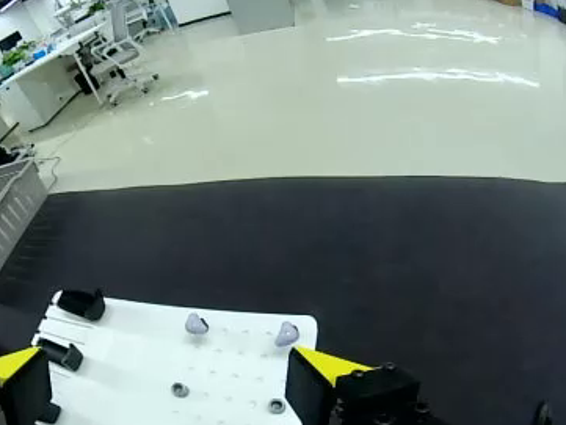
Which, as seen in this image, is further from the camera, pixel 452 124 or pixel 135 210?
pixel 452 124

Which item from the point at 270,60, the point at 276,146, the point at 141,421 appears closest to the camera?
the point at 141,421

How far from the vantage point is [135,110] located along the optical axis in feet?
8.370

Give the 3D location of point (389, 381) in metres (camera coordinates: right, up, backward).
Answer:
(0.032, -0.043, -0.078)

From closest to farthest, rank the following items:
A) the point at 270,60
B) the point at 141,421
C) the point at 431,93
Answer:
1. the point at 141,421
2. the point at 431,93
3. the point at 270,60

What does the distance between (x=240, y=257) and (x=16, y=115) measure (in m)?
4.030

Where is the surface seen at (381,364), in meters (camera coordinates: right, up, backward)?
(0.085, -0.114, -0.236)

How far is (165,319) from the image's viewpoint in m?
0.283

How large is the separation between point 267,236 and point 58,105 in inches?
155.26

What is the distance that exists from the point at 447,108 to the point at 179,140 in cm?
174.1

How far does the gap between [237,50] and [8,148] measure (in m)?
2.841

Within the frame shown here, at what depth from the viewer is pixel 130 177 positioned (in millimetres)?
1837

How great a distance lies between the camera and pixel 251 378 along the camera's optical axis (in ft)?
0.775

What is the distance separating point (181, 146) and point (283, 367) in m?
1.916

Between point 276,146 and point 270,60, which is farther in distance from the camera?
point 270,60

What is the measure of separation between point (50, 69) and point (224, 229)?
13.005ft

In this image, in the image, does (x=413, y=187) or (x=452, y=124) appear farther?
(x=452, y=124)

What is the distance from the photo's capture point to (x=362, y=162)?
1.597 meters

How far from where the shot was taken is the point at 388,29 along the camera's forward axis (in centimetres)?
297.4

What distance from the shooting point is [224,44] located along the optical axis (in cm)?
334.0

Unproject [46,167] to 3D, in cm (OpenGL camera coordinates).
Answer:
(-191.3, 42.3, -222.1)

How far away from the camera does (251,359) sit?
0.248 meters

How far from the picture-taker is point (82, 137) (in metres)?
2.439
